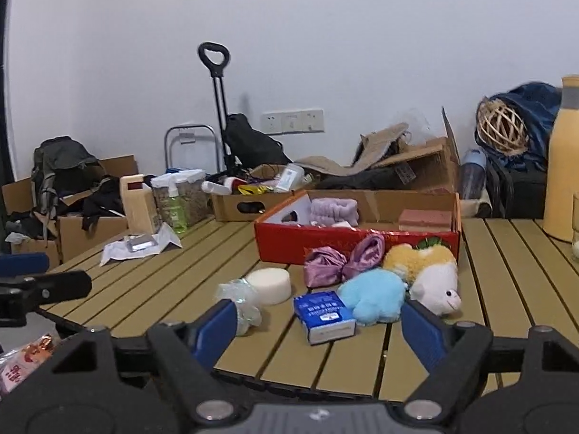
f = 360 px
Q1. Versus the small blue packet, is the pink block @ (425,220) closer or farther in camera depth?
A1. farther

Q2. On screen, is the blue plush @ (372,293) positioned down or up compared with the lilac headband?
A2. down

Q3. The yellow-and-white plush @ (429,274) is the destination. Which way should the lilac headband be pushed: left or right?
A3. right

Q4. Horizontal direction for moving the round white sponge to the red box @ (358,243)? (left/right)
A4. right

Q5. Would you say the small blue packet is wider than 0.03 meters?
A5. yes

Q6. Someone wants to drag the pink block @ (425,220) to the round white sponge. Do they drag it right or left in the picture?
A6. left

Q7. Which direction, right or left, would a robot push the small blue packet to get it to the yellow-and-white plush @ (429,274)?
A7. right

